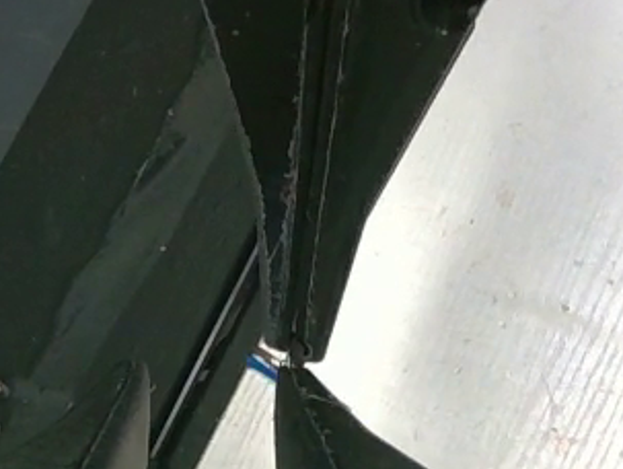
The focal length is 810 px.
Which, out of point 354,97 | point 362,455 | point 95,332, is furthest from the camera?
point 95,332

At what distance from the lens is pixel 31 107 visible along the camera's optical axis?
15.71 inches

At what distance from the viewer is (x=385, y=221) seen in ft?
1.176

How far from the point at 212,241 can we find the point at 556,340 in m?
0.151

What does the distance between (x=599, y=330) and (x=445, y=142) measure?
0.102m

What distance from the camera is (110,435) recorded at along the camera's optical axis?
0.102m

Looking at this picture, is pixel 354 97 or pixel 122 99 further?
pixel 122 99

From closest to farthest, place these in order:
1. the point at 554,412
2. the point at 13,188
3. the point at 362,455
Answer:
the point at 362,455
the point at 554,412
the point at 13,188

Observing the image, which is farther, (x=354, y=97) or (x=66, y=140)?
(x=66, y=140)

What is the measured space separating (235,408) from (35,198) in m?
0.143

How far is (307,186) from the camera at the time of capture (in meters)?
0.133

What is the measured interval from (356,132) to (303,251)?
0.086ft

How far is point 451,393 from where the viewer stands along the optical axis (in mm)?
332

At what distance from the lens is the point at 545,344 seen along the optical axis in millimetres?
334

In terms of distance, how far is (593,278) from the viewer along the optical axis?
340 mm

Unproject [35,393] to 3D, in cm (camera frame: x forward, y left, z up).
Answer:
(35.2, 12.4, -7.2)

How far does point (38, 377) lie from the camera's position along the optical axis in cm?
35.5

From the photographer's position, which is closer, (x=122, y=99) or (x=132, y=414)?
(x=132, y=414)

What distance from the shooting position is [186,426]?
34.3cm

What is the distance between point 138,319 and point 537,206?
0.179m

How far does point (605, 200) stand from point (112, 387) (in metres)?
0.272

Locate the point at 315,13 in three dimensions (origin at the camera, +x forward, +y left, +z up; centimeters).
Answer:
(11.4, 0.0, 3.0)

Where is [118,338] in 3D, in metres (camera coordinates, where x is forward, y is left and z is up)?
(0.356, 0.087, -0.047)
